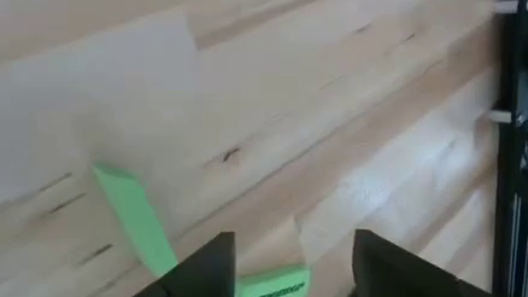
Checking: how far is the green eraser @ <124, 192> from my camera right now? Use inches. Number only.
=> 6.4
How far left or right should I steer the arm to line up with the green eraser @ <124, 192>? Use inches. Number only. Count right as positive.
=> -2.7
